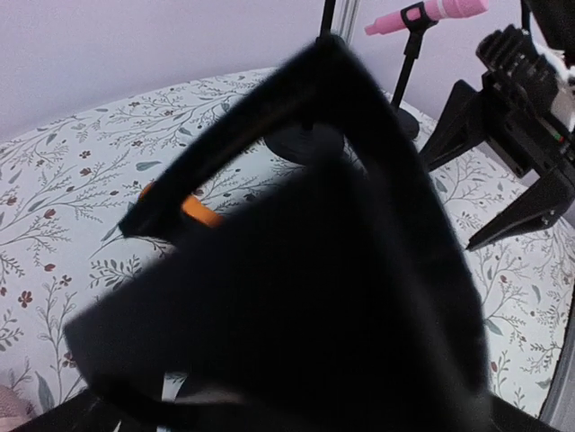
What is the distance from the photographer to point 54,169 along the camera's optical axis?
0.32 m

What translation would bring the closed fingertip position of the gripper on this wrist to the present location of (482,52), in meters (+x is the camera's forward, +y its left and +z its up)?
(0.017, -0.093, 0.127)

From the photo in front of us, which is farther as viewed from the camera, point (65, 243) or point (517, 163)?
point (65, 243)

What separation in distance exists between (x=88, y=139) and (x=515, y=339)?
580mm

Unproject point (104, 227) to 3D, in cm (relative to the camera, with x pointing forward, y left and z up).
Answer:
(26.9, 17.9, -1.5)

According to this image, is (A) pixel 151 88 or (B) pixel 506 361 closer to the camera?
(B) pixel 506 361

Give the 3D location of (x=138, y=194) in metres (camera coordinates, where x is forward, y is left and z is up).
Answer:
(0.307, 0.158, 0.018)

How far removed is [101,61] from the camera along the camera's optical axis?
16.02 inches

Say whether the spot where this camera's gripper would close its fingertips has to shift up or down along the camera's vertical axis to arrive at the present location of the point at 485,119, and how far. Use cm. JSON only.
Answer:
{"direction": "up", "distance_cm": 12.4}

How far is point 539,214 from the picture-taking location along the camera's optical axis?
0.463ft

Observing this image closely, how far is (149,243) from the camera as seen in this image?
26.6cm

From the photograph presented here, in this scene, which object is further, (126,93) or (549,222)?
(126,93)

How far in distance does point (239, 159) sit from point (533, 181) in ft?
1.82

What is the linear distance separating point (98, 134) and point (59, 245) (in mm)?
200

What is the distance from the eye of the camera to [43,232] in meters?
0.25

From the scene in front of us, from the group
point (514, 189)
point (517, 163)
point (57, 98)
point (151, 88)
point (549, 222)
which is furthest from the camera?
point (151, 88)

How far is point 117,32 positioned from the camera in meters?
0.39

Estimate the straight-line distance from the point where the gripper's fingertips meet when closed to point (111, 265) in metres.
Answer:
0.21

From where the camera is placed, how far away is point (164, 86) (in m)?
0.52

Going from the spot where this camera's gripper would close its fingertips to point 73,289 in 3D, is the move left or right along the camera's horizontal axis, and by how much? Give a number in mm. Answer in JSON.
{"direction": "left", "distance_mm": 184}

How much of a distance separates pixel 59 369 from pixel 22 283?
98 mm

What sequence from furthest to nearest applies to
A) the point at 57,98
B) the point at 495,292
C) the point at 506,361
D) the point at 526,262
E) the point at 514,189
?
the point at 514,189
the point at 57,98
the point at 526,262
the point at 495,292
the point at 506,361

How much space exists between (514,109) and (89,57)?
21.91 inches

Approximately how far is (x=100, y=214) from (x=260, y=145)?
21.9 centimetres

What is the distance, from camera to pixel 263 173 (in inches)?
14.09

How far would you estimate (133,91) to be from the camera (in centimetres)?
48.1

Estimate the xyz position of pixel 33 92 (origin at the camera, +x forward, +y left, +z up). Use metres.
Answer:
(0.352, 0.404, 0.192)
